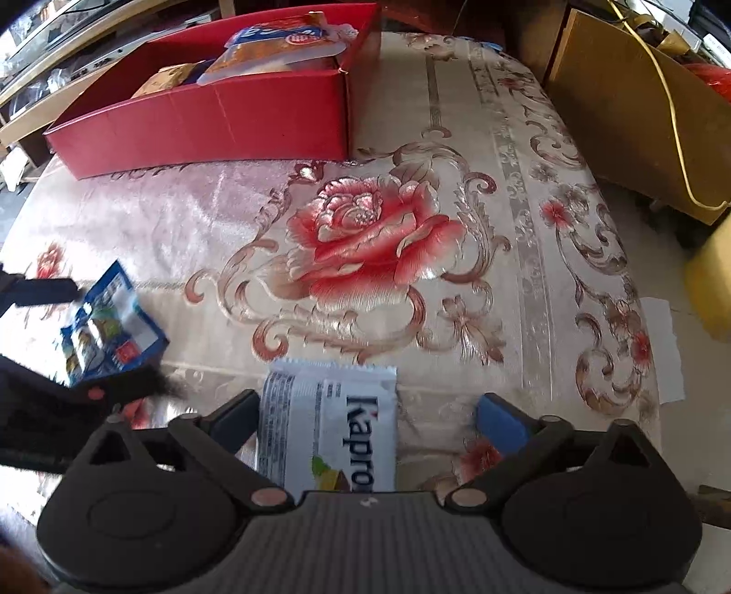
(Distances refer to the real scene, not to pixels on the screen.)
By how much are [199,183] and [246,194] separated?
0.04m

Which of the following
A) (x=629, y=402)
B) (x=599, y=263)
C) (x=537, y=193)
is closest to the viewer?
(x=629, y=402)

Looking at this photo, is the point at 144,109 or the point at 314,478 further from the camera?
the point at 144,109

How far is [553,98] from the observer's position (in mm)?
308

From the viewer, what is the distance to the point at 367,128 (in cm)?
22.5

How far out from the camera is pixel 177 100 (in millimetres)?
159

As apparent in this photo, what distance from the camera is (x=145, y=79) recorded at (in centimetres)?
25.8

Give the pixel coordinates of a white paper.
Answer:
(663,347)

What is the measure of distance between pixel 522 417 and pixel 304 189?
176 millimetres

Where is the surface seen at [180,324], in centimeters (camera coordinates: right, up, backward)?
(-10.3, -0.4, -16.6)

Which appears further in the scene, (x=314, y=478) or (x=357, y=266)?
(x=357, y=266)

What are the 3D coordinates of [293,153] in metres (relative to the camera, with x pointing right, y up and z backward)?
(-0.050, 0.109, -0.204)

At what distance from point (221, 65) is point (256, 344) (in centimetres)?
17.1

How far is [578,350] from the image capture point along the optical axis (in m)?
0.16

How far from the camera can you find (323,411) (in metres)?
0.12

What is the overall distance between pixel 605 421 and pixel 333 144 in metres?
0.23

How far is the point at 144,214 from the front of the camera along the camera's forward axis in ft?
0.65

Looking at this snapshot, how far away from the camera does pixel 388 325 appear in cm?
16.6
